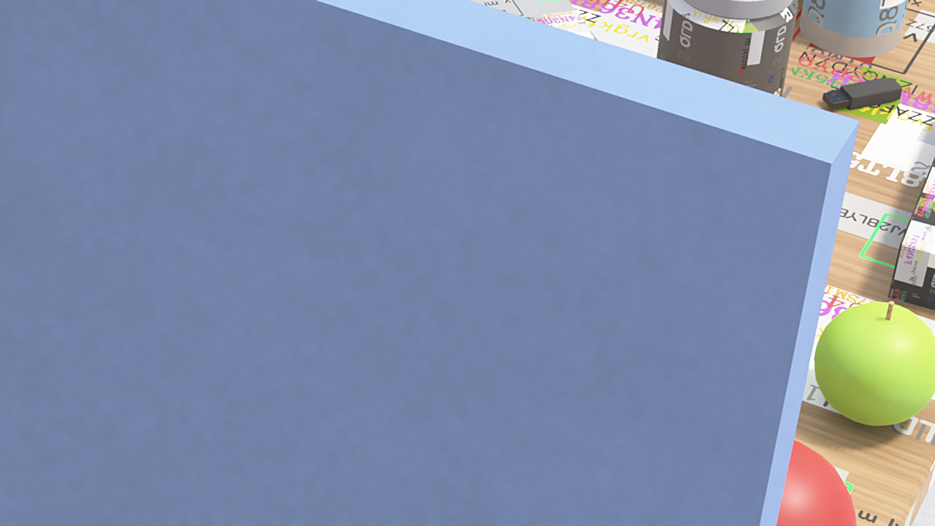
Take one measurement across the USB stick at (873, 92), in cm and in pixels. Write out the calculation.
True size: about 5.0 cm
Edge pixels: (824, 101), (901, 87)
Size in the image = sqrt((901 - 824)^2 + (101 - 87)^2) = 78 px
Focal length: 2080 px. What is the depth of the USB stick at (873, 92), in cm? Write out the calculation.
Distance from the camera = focal length * true size / size in the image = 2080 * 5.0 / 78 = 133.3 cm
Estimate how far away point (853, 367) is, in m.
0.994
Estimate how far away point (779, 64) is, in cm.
117.8
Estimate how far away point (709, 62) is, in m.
1.164
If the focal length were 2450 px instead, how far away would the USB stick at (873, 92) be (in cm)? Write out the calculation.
Distance from the camera = focal length * true size / size in the image = 2450 * 5.0 / 78 = 157.1 cm
